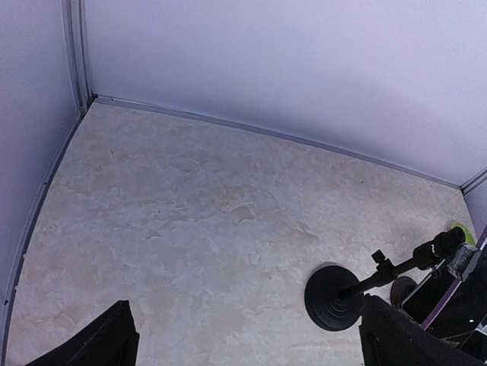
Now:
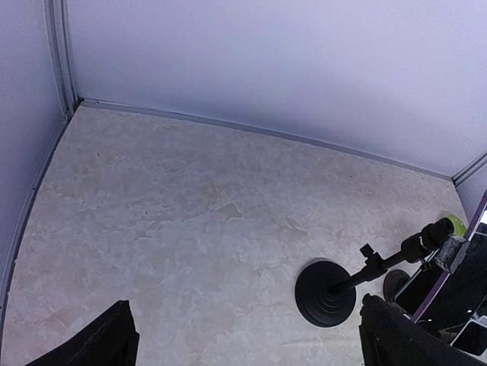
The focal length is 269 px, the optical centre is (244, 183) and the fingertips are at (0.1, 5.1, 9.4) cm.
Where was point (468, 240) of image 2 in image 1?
[480, 249]
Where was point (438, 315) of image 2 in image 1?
[449, 322]
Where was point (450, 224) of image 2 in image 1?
[462, 233]
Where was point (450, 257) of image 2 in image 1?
[462, 265]
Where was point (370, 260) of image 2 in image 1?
[381, 266]
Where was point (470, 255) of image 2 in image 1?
[481, 264]
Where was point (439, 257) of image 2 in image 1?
[451, 265]
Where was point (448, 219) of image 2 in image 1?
[460, 228]
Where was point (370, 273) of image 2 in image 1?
[380, 279]
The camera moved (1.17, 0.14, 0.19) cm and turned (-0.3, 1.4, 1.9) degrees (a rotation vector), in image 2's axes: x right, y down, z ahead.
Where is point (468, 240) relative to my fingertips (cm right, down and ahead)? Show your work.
Same point in image 1: (480, 249)
Lens distortion: too large to triangulate
Estimated depth ≈ 15.0 cm
Right of the camera ≈ 16.9 cm
Down from the camera ≈ 4.3 cm
Offset = (right, down, depth) − fingertips = (16.9, 4.3, 15.0) − (0.1, 5.1, 9.4) = (16.8, -0.8, 5.6) cm
Would closing now pinch that exact spot? no
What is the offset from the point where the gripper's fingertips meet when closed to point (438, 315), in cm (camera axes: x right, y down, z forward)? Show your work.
Same point in image 1: (449, 322)
Lens distortion: too large to triangulate
Estimated depth ≈ 16.0 cm
Right of the camera ≈ 15.8 cm
Down from the camera ≈ 10.7 cm
Offset = (right, down, depth) − fingertips = (15.8, 10.7, 16.0) − (0.1, 5.1, 9.4) = (15.7, 5.6, 6.6) cm
Would closing now pinch that exact spot? no
